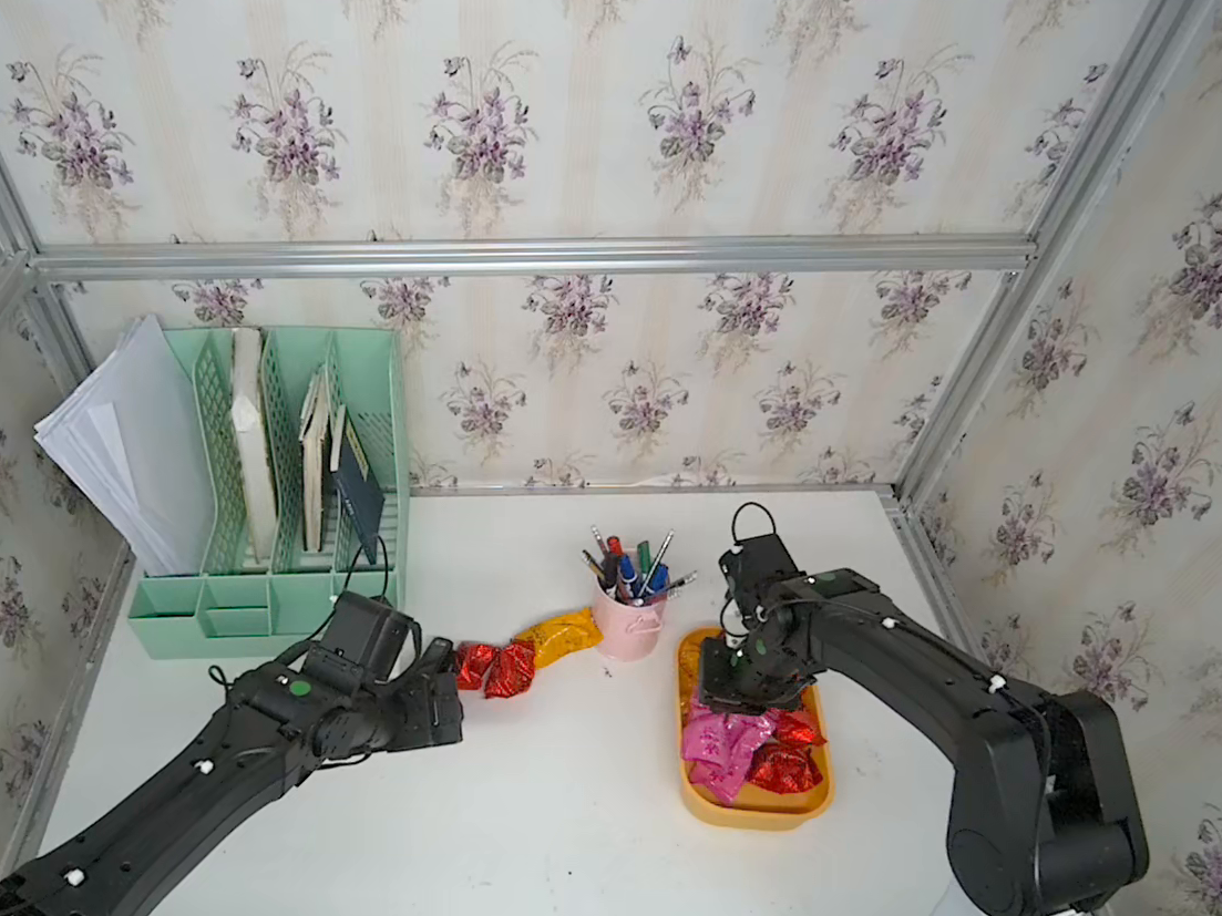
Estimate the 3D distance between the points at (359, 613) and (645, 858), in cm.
45.7
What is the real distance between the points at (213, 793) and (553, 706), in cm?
57.9
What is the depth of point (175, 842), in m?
0.581
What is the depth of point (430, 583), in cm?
113.8
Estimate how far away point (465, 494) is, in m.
1.265
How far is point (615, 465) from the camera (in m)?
1.248
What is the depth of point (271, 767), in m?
0.535
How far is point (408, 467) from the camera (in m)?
1.236
